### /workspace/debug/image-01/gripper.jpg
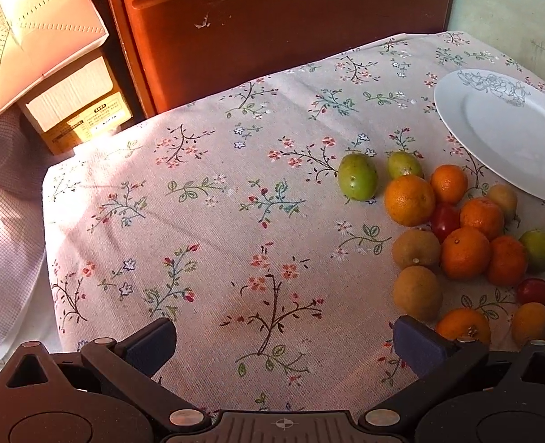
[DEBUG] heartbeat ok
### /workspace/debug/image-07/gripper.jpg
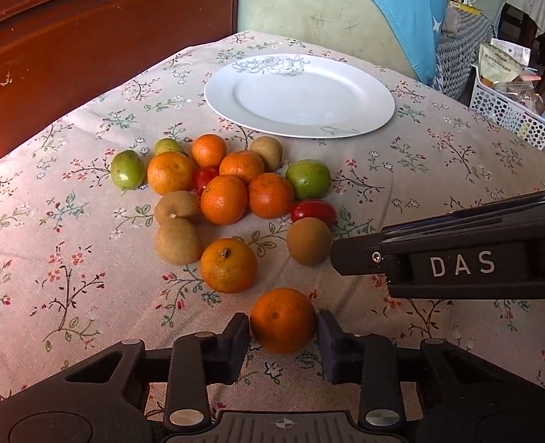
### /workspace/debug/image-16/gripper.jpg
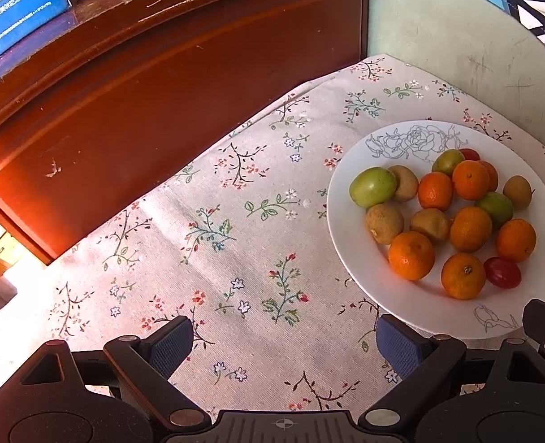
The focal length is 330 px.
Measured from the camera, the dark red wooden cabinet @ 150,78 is 24.3 cm away.
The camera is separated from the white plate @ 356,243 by 22.9 cm.
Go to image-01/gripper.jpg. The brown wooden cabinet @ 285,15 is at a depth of 29.6 cm.
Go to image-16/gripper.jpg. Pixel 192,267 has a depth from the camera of 25.0 cm.
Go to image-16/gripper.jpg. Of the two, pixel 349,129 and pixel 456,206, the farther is pixel 349,129.
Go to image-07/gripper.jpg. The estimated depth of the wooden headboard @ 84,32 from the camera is 29.6 cm.
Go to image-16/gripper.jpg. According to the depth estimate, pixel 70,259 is 27.0 cm from the camera.
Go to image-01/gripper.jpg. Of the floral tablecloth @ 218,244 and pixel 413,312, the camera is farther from the floral tablecloth @ 218,244.
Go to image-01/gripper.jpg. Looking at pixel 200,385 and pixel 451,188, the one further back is pixel 451,188.
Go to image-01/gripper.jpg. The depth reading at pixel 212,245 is 20.9 cm.
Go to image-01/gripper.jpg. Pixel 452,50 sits 35.6 cm from the camera.
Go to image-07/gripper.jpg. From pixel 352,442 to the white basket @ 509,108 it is 133.7 cm.
